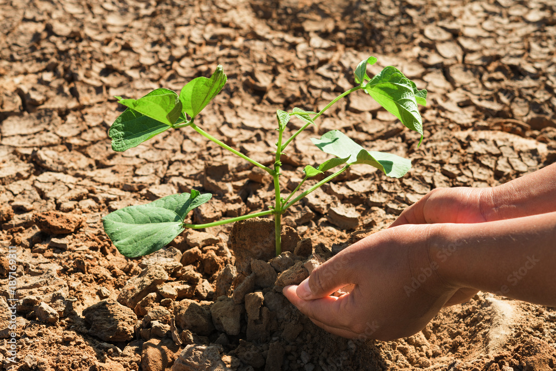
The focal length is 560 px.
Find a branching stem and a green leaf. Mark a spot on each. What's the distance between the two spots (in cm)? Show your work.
Branching stem: pixel (230, 220), depth ≈ 53.0 cm
Green leaf: pixel (150, 223), depth ≈ 51.9 cm
Gap across the image ≈ 7.3 cm
Depth gap = 53.0 − 51.9 = 1.1 cm
Total distance = √(gap across the image² + depth gap²) = √(7.3² + 1.1²) = 7.4 cm
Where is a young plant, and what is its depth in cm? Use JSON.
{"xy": [187, 108], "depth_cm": 51.3}
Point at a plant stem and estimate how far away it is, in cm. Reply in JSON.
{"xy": [278, 194], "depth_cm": 55.1}
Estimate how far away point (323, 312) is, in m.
0.503
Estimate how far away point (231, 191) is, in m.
0.750
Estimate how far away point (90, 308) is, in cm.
56.5
